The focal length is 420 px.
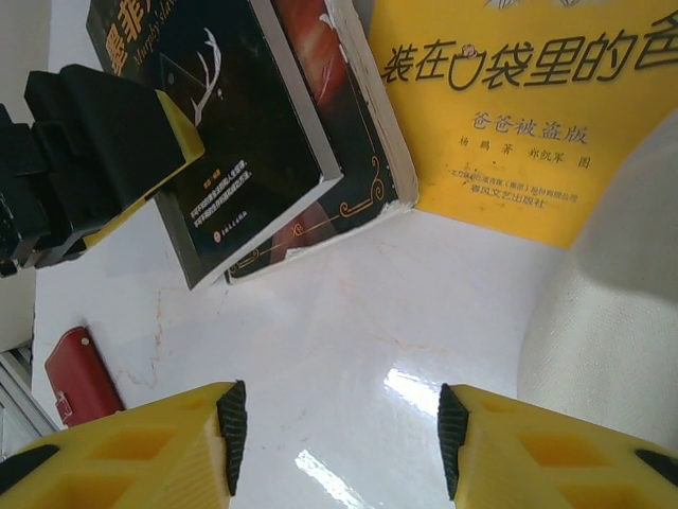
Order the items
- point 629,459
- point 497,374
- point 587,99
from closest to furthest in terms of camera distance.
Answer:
point 629,459, point 587,99, point 497,374

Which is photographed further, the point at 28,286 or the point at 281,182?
the point at 28,286

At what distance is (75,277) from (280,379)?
247mm

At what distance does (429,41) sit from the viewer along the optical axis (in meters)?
0.166

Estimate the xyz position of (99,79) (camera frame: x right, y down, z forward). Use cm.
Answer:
(-9.9, -7.3, 17.1)

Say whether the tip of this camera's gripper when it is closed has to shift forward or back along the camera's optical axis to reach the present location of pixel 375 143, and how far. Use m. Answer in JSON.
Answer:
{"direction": "forward", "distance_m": 0.069}

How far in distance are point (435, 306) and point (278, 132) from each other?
0.353 feet

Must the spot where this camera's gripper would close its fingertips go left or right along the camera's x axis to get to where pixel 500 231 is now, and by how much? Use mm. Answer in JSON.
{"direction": "right", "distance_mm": 62}

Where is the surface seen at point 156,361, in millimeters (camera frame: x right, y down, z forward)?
(-142, 84, 326)

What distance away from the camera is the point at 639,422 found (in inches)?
5.64

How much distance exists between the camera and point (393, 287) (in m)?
0.204

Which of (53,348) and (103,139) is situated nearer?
(103,139)

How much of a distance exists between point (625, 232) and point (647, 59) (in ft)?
0.177

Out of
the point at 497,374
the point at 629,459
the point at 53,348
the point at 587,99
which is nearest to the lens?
the point at 629,459

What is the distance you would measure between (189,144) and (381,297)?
12.2cm

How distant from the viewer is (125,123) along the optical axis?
176 millimetres

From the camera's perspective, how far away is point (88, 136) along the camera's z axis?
0.545 ft

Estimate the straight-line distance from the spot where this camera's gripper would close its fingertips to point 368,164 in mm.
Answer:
102

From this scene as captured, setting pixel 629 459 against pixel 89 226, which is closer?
pixel 629 459

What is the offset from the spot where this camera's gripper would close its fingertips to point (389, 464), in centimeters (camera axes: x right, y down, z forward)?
(2.6, 7.8, 12.5)

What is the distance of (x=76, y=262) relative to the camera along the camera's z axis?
376mm

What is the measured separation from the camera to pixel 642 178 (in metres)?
0.129

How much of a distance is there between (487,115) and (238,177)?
118mm

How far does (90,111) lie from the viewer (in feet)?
0.542

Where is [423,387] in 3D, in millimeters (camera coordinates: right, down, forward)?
(42, 65, 202)

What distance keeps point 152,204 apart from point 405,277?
0.202 meters

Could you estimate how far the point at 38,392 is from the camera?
0.460 meters
